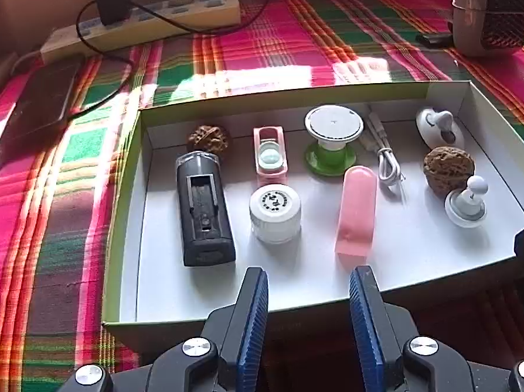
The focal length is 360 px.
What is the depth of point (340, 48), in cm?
35.1
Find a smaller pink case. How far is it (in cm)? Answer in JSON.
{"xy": [270, 153], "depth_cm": 20.5}
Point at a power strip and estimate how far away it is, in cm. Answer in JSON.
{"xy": [143, 21], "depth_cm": 36.0}
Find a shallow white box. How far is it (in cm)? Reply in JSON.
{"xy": [500, 151], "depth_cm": 22.7}
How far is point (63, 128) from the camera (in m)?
0.25
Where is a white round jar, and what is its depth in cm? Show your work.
Pixel: (275, 212)
Endpoints: (275, 184), (275, 245)
Size in the image = 245 - 184 = 61 px
True size ≈ 3.3 cm
Distance from the camera = focal length × true size / size in the image = 360 × 3.3 / 61 = 19.5 cm
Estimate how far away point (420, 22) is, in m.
0.43
